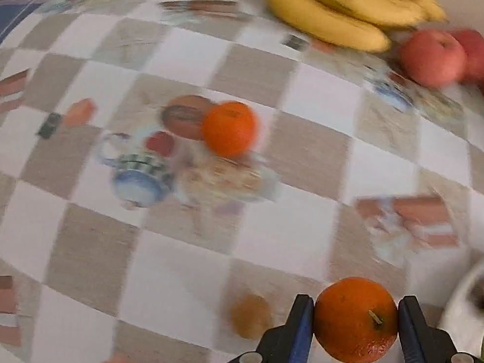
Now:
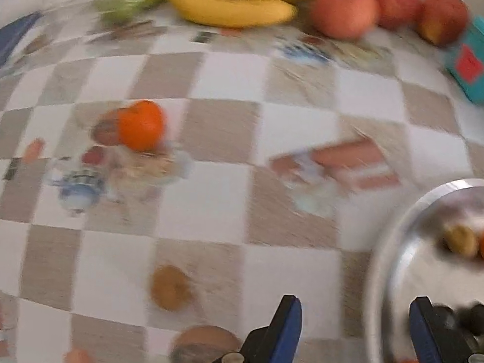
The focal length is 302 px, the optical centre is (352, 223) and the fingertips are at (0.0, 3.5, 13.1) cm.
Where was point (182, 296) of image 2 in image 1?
[258, 325]
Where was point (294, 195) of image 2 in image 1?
[374, 241]
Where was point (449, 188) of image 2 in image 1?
out of view
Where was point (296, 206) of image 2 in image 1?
[375, 252]
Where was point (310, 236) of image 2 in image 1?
[383, 283]
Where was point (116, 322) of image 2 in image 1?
[175, 339]
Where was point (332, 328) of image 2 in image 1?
out of view
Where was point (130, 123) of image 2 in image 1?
[220, 124]
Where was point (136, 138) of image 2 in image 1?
[223, 142]
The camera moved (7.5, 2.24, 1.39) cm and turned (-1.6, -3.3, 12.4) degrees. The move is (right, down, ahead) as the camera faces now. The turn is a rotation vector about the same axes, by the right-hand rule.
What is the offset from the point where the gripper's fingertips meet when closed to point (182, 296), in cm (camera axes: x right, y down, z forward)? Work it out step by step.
Same point in image 1: (258, 325)
Lens distortion: too large to triangulate
Depth ~ 15.7 cm
Right of the camera ~ -10.2 cm
Down from the camera ~ 4.4 cm
From the fingertips = (right, down, depth) - fingertips = (-10.2, 4.4, 15.7) - (0.0, 3.5, 13.1) = (-10.2, 0.9, 2.6) cm
Between the fingers? no
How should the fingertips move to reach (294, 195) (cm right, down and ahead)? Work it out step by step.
Same point in image 1: (374, 241)
Lens distortion: small
Corrected for the turn = (374, 241) rotated by (1.6, 3.3, -12.4) degrees = (394, 226)
Disparity in x = 394 - 294 = 100 px
Pixels from centre = 394 - 352 = 42 px
Depth = (focal length * move right - pixels from centre * move ahead) / disparity = (302 * 7.5 - 42 * 1.39) / 100 = (2265 - 58.38) / 100 = 2206.62 / 100 = 22.1 cm
Right of the camera = (x - centre x) * depth / focal length = (294 - 352) * 22.1 / 302 = -4.2 cm
Down from the camera = (y - centre y) * depth / focal length = (195 - 223) * 22.1 / 302 = -2.0 cm
From the fingertips = (right, down, depth) - fingertips = (-4.2, -2.0, 22.1) - (0.0, 3.5, 13.1) = (-4.2, -5.5, 9.0) cm
Between the fingers? no
